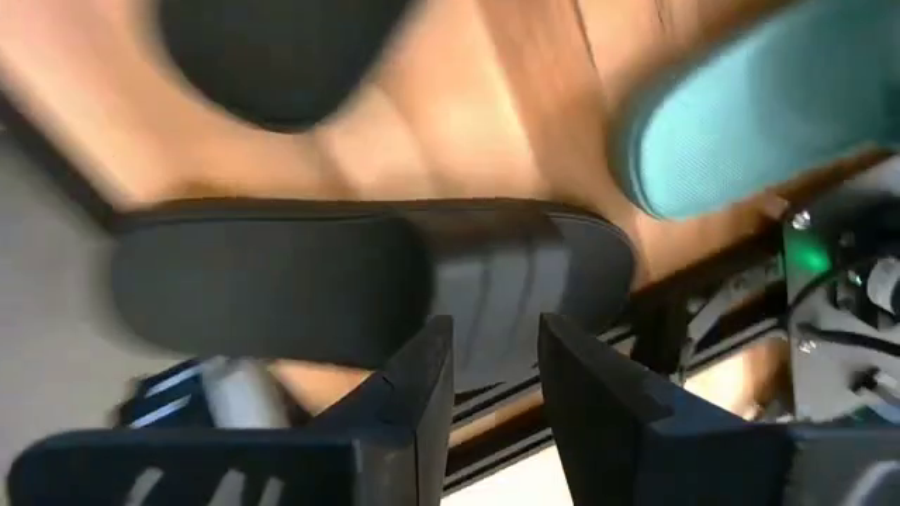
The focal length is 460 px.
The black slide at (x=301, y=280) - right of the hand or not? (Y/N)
N
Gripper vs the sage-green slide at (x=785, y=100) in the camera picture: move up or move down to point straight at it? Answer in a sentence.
Move the hand up.
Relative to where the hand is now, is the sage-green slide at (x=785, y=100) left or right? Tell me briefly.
Right for the sage-green slide at (x=785, y=100).
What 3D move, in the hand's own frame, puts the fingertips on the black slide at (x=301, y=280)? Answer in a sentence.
It's 89 mm to the left, 36 mm down and 115 mm forward in the gripper's frame.
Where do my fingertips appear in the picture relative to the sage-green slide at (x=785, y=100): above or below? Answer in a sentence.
The fingertips appear below the sage-green slide at (x=785, y=100) in the picture.
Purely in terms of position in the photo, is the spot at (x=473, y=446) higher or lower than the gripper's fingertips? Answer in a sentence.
In the photo, the spot at (x=473, y=446) appears lower than the gripper's fingertips.
